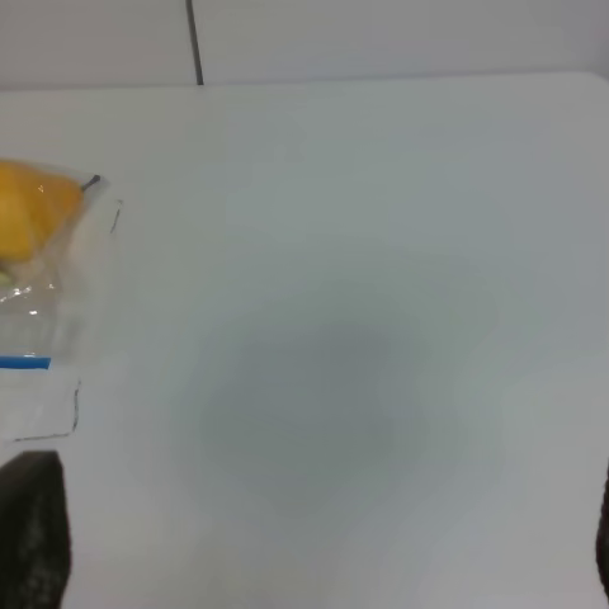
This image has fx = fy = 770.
In this picture, the bag at (15, 306) is left of the gripper or right? Return JSON.
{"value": "left"}
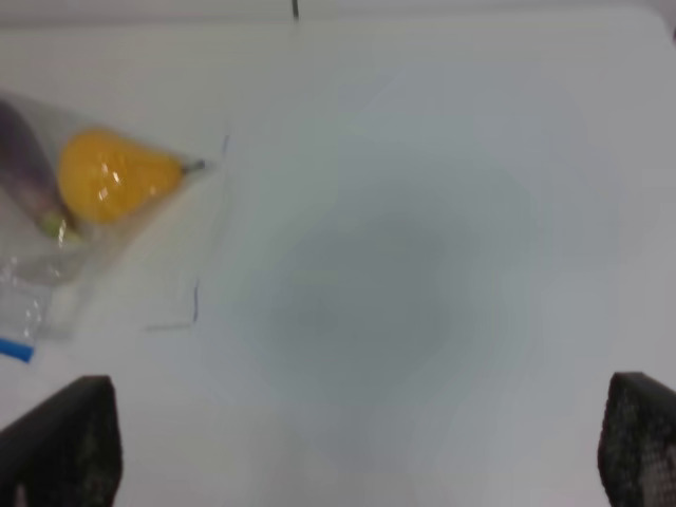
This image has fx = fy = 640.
In this picture, the pear at (111, 174) is left of the gripper or right? Return JSON.
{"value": "left"}
